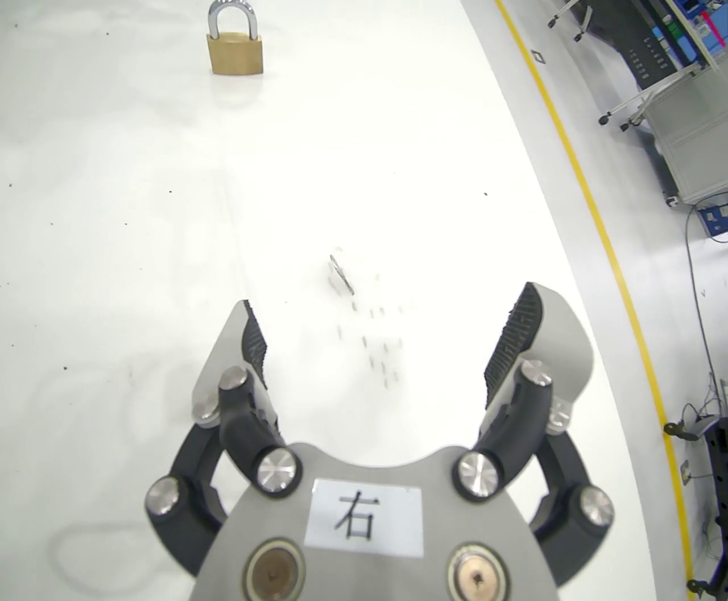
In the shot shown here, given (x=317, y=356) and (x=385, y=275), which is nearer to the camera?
(x=317, y=356)

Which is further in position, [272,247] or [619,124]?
[619,124]

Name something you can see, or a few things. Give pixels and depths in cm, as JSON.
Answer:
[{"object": "white label", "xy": [365, 518], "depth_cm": 5.0}, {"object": "lock", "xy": [232, 49], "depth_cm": 22.1}]

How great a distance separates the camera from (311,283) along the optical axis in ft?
0.715

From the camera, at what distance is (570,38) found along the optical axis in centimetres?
214.9

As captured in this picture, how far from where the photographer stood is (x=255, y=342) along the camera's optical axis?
4.02 inches

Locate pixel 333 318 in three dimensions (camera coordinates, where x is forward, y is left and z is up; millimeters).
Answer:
(217, 29, -23)

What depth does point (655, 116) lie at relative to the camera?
1.983 meters

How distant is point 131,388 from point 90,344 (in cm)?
4.1

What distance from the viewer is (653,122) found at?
78.93 inches

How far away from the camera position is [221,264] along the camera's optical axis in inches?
7.93

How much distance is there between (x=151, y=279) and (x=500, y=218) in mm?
333

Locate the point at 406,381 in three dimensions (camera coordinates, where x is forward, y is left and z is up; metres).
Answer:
(0.223, -0.030, -0.075)

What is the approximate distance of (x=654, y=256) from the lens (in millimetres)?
1710

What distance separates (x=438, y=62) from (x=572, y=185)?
5.559 feet

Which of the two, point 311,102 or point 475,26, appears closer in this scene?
point 311,102

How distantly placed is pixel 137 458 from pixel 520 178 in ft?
1.472

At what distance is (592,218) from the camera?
1.567m
